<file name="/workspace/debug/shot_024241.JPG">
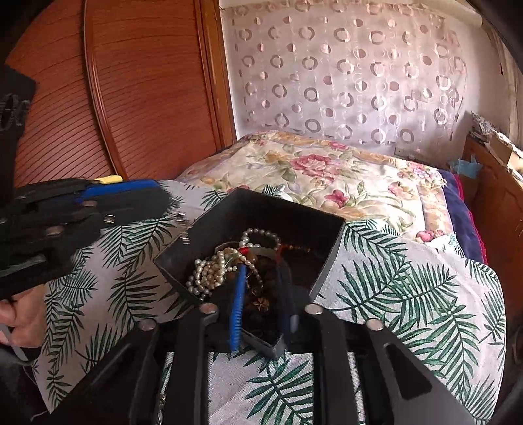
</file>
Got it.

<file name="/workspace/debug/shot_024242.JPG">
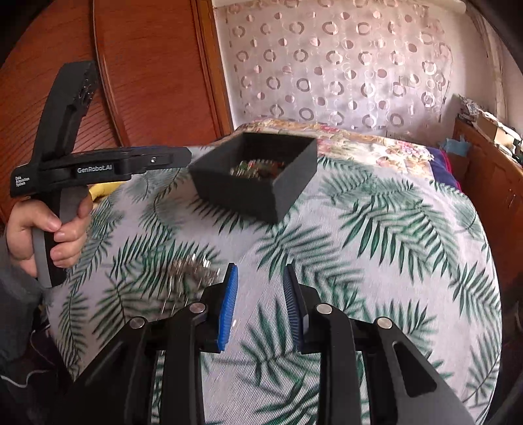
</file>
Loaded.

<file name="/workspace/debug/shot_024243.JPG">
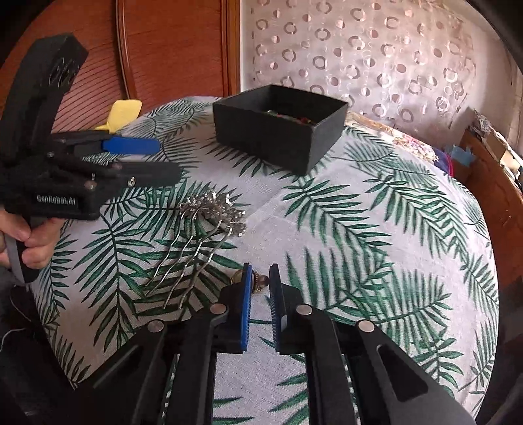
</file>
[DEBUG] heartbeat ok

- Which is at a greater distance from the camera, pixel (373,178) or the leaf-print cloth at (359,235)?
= pixel (373,178)
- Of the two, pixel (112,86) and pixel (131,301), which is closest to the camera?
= pixel (131,301)
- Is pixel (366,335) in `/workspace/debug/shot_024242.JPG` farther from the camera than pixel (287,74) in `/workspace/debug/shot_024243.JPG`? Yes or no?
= no
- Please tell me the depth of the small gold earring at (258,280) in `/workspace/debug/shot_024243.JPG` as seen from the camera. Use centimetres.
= 12.8
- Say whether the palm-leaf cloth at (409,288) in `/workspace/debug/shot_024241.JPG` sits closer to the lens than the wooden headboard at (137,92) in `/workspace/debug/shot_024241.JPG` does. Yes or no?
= yes
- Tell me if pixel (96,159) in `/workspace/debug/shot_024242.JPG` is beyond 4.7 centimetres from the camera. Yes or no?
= yes
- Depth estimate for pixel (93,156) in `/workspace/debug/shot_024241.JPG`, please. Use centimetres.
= 59.4
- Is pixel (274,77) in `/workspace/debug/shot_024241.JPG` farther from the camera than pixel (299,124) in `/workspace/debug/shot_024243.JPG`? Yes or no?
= yes
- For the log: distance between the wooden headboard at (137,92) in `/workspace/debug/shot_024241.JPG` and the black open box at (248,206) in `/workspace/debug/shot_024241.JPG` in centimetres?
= 89.1
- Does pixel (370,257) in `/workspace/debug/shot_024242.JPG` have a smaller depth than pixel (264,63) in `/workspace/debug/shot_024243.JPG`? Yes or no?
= yes
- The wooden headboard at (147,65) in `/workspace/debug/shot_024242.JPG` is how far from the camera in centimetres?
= 67.2
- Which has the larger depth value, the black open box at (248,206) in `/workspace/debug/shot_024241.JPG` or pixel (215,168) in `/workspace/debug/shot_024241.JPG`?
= pixel (215,168) in `/workspace/debug/shot_024241.JPG`
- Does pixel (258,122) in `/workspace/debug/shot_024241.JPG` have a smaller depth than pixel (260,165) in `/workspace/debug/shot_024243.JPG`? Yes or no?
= no
